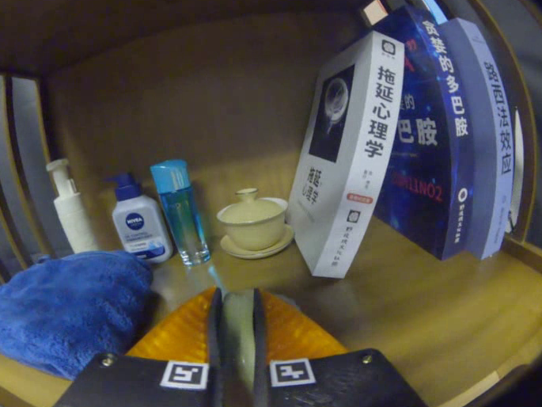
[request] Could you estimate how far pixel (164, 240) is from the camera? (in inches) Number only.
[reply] 11.2
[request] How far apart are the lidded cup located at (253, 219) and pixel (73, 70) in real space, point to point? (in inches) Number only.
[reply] 14.7
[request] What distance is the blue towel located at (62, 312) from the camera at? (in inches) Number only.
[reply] 4.2
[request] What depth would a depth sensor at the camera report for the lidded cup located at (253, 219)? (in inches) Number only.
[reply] 9.8
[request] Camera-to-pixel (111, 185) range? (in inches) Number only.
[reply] 12.8
